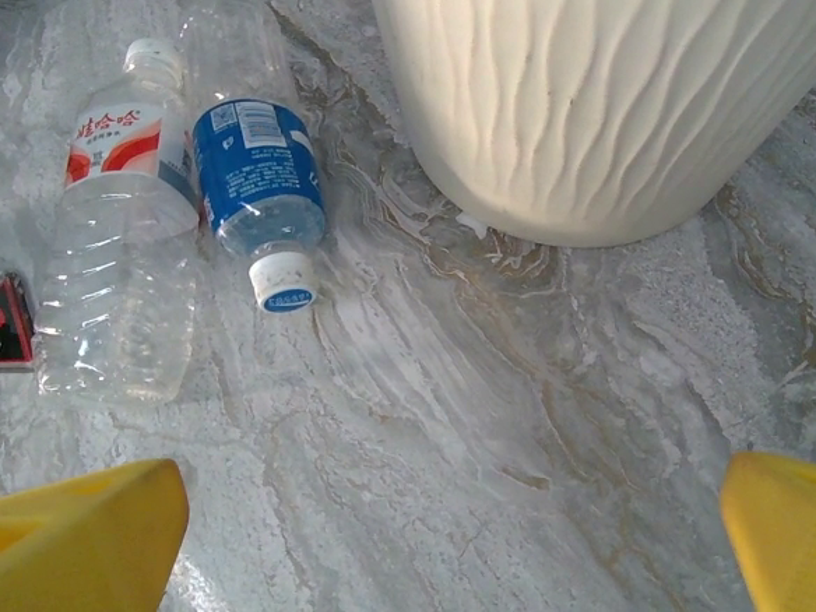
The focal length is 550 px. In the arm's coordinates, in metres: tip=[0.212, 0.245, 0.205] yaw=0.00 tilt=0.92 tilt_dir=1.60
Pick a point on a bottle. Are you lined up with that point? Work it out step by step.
Bottle: pixel (113, 326)
Spot straight below the gripper: (472, 530)
Offset right in the image ≈ -0.166 m
Offset up in the image ≈ 0.090 m
Image right, in the arm's axes = (cos(yaw), sin(yaw)) = (cos(0.00), sin(0.00)) = (1.000, 0.000)
Image up, in the arm's axes = (-sin(yaw), cos(yaw)) = (0.000, 1.000)
Move = offset right · image right + offset up · image up = -0.166 · (1.000, 0.000) + 0.090 · (0.000, 1.000) = (-0.166, 0.090) m
Target = tip + move = (0.212, 0.245) + (-0.166, 0.090) = (0.046, 0.335) m
Distance to move = √((-0.166)² + 0.090²) = 0.189 m
Lined up (within 0.02 m)? 0.189 ≥ 0.02, so no
